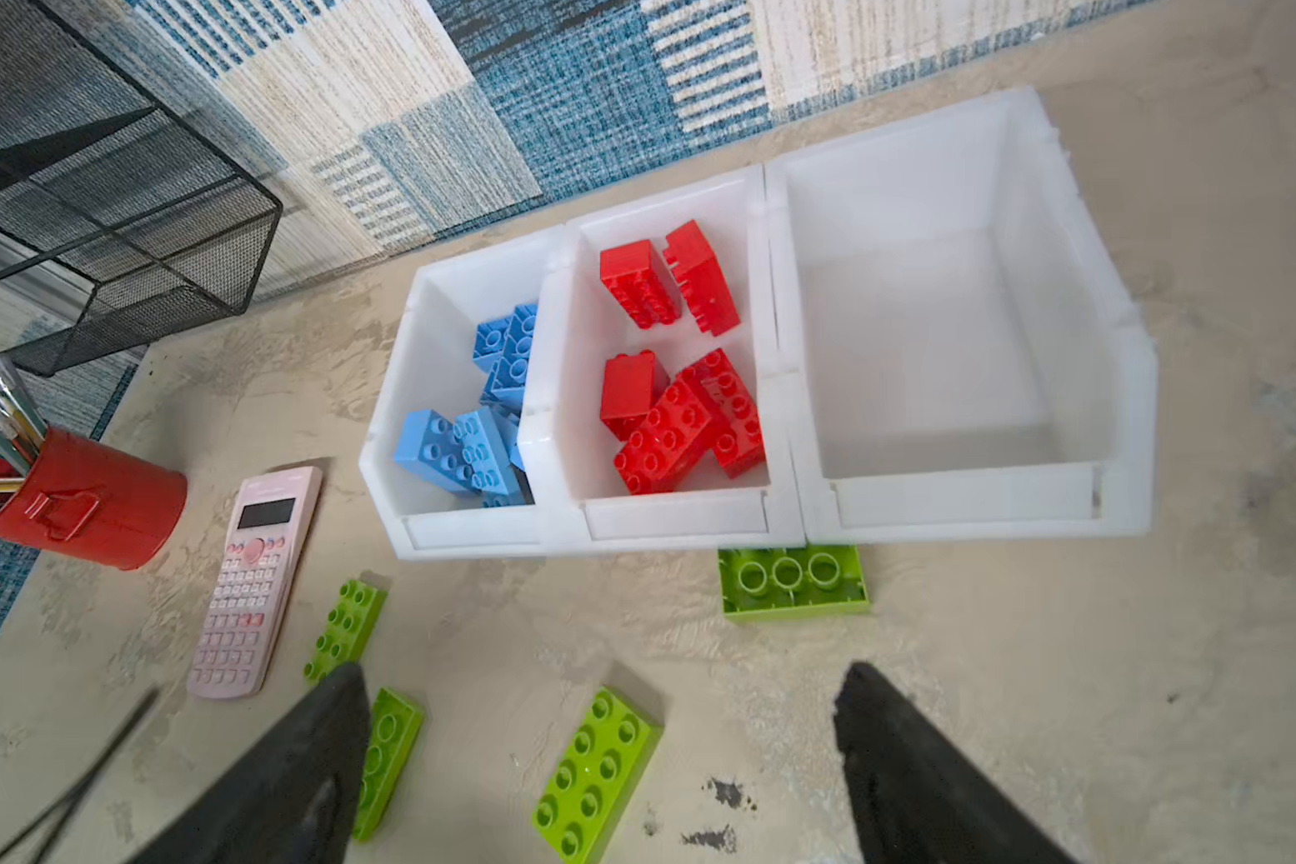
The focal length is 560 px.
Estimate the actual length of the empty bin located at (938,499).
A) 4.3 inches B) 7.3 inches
B
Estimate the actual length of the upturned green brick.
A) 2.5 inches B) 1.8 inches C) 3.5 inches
A
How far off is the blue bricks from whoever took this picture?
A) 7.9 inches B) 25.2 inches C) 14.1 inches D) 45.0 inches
C
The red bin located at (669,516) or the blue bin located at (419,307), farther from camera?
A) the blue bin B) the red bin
A
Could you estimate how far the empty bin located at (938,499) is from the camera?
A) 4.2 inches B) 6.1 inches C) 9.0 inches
C
